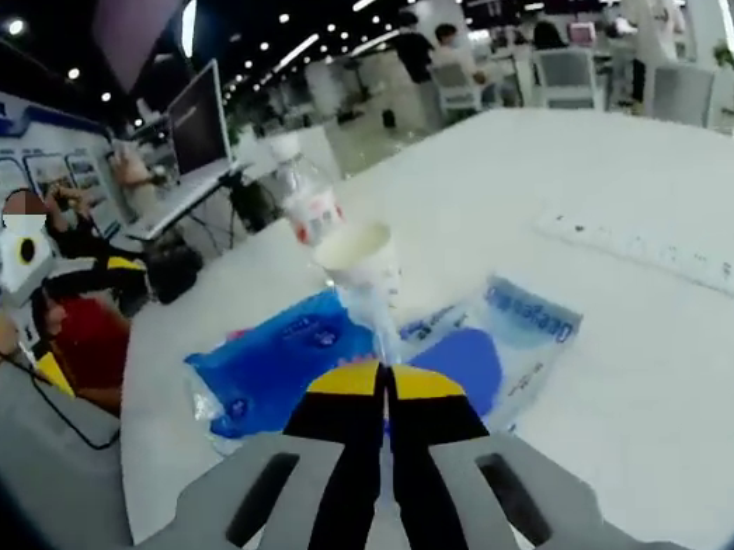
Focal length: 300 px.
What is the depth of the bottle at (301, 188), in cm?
31.7
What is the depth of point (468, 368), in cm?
18.9
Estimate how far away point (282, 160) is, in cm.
27.8
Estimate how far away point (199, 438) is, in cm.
19.1
